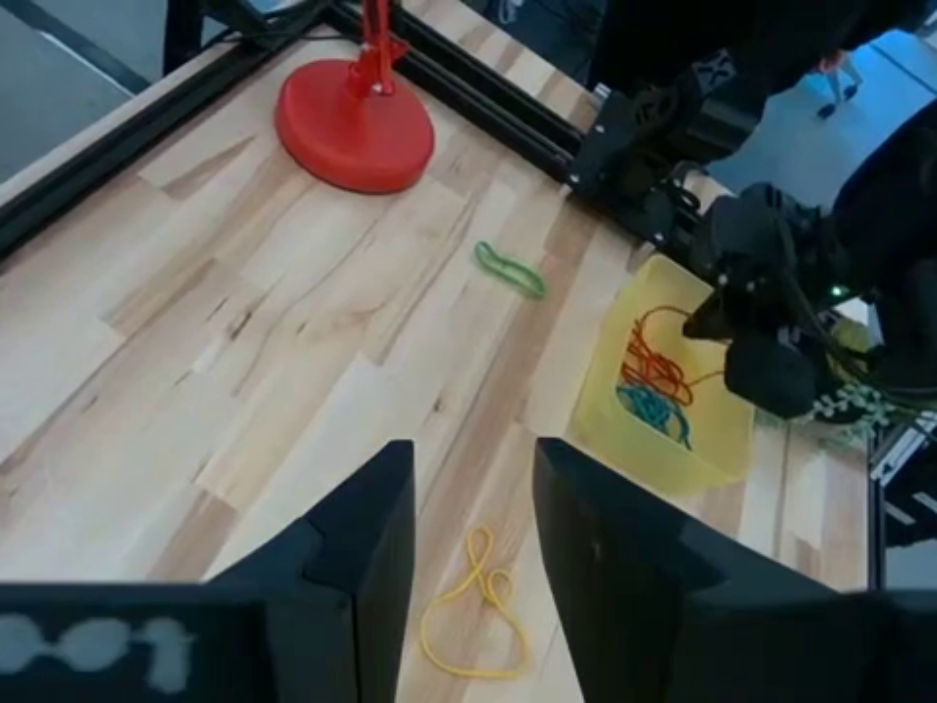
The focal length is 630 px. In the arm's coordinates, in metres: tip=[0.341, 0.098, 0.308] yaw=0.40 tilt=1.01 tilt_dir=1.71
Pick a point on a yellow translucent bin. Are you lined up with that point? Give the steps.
Yellow translucent bin: pixel (617, 438)
Spot straight below the gripper: (230, 691)
Gap right in the picture ≈ 0.262 m
Gap up in the picture ≈ 0.187 m
Picture right, in the arm's axes = (cos(yaw), sin(yaw)) = (cos(0.40), sin(0.40)) = (0.921, 0.389)
Picture up, in the arm's axes = (-sin(yaw), cos(yaw)) = (-0.389, 0.921)
Move = gap right · picture right + gap up · picture up = 0.262 · (0.921, 0.389) + 0.187 · (-0.389, 0.921) = (0.169, 0.274) m
New position = tip + move = (0.341, 0.098) + (0.169, 0.274) = (0.510, 0.372) m
Length of the move = √(0.169² + 0.274²) = 0.322 m
Lined up (within 0.02 m)? 0.322 ≥ 0.02, so no
